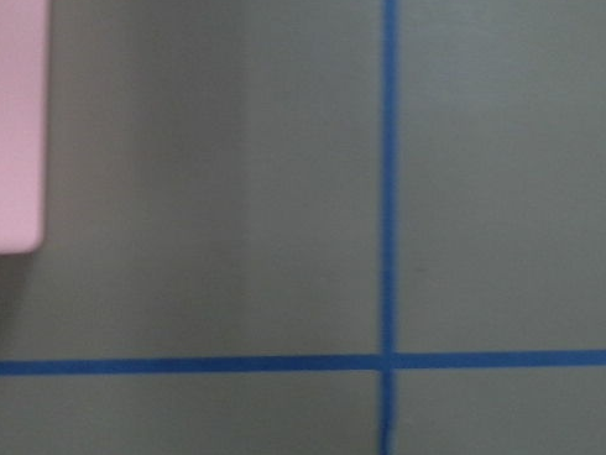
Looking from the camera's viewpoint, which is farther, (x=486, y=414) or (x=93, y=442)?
(x=93, y=442)

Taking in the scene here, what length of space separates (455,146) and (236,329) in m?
0.184

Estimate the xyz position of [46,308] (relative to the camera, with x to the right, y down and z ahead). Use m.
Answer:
(-0.170, 0.054, 0.387)

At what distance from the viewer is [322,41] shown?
38.0 centimetres

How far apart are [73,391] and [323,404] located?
6.46 inches

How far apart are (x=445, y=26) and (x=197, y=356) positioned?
10.58 inches

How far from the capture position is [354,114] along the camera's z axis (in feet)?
1.225

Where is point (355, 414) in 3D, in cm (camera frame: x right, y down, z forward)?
(3.3, 11.8, 35.7)

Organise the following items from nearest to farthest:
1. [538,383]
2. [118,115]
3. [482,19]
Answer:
[538,383], [482,19], [118,115]

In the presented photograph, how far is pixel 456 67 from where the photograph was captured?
1.207 ft

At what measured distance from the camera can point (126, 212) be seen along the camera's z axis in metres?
0.386

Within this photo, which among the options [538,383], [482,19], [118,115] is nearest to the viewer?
[538,383]

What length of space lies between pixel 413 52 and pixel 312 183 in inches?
4.26

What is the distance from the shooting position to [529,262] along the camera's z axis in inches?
13.84

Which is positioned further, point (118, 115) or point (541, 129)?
point (118, 115)

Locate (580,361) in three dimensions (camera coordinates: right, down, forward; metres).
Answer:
(0.171, 0.083, 0.343)

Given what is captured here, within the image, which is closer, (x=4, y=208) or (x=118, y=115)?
(x=4, y=208)

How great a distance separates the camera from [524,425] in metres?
0.344

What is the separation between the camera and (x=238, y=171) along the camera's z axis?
38.0cm

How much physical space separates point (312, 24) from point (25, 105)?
0.627 ft

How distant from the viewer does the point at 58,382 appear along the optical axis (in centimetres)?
38.2

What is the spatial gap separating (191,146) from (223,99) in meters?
0.038

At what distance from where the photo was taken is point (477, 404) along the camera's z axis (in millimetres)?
348
